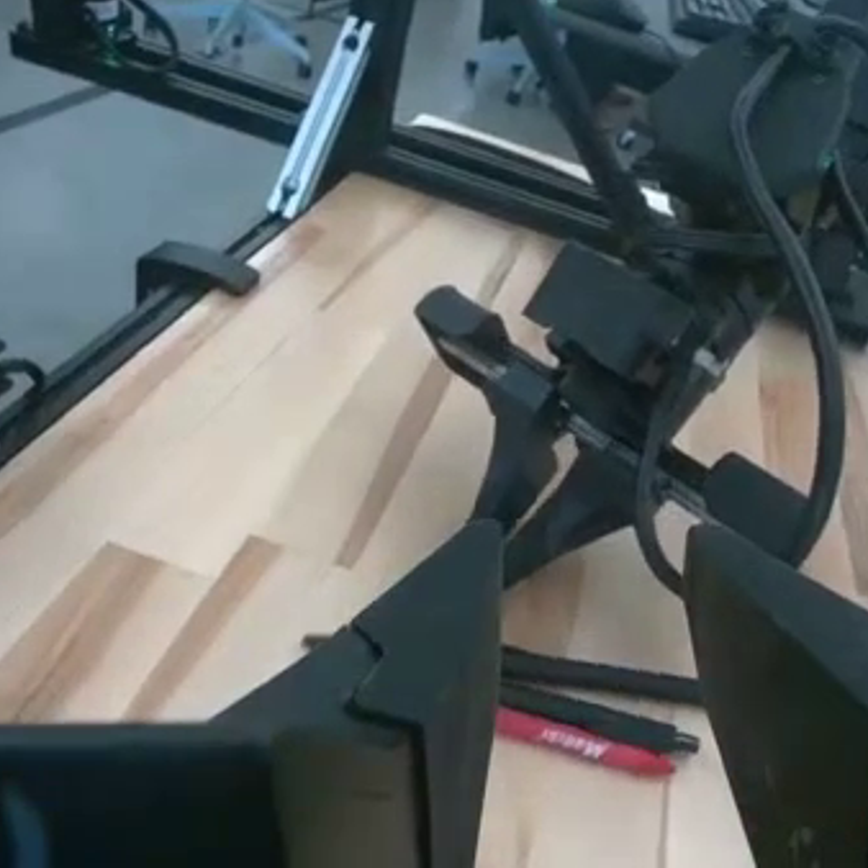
Prompt: Across and up/down, how far is the red marker at (535, 730) from where the TCP is pointing?
[a] left 5 mm / up 151 mm [b] left 5 mm / down 151 mm
Response: [b]

